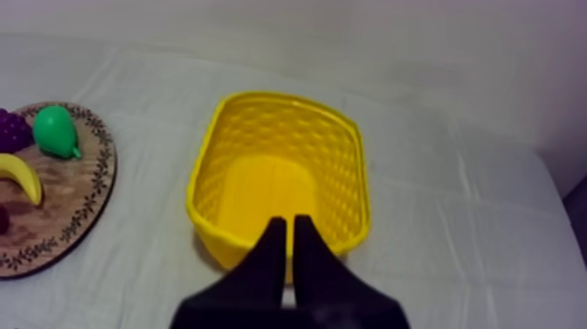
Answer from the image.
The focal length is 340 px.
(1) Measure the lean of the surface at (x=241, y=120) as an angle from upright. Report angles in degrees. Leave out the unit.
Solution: 6
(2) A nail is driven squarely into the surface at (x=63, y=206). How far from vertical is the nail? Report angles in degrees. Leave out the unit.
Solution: 12
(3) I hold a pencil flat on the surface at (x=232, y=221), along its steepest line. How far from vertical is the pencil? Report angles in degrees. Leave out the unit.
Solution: 88
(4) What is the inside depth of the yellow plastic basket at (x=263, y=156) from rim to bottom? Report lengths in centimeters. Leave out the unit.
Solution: 10.4
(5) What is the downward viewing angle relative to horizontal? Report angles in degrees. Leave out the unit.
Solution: 48
